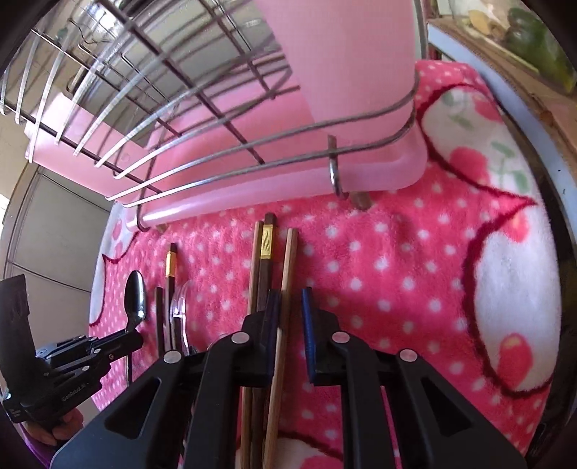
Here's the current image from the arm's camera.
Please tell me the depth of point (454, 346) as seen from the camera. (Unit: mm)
80mm.
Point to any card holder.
Not in this picture.
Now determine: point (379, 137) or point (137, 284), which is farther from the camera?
Point (137, 284).
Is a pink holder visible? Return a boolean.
True
